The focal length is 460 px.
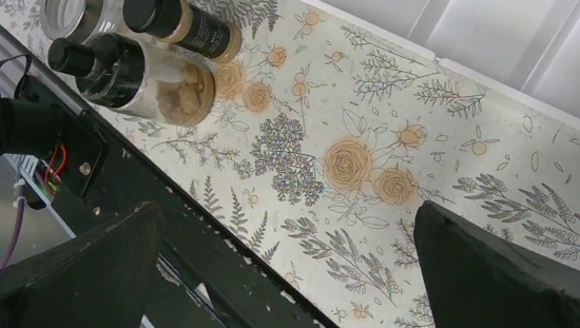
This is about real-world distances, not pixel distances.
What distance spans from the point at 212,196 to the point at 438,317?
0.318 meters

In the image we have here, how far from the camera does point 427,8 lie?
1.009ft

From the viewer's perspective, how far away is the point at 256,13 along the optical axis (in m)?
0.412

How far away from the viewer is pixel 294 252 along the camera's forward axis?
0.375 m

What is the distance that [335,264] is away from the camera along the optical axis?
35.6 centimetres

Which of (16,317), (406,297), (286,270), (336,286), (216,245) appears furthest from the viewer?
(216,245)

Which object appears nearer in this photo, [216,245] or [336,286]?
[336,286]

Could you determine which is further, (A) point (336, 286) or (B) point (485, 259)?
(A) point (336, 286)

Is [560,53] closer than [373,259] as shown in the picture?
Yes

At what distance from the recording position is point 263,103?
401mm

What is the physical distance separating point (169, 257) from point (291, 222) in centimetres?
14.2

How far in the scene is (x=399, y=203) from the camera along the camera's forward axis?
0.334m

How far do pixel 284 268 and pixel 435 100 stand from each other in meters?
0.179

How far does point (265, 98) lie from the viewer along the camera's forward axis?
401 mm

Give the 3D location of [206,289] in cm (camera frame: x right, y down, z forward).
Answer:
(-7.6, 11.4, 41.8)

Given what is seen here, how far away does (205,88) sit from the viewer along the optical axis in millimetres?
419

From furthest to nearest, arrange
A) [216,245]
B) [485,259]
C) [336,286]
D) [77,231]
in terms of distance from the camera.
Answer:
[77,231], [216,245], [336,286], [485,259]

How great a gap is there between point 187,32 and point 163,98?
0.059 meters

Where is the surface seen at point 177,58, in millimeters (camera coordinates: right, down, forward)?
(-99, -93, 397)

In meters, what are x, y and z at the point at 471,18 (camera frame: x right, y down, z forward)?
(0.126, -0.101, 0.313)

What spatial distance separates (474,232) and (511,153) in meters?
0.217

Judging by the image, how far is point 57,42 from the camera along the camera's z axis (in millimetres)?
326

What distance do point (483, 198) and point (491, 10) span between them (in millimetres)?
128
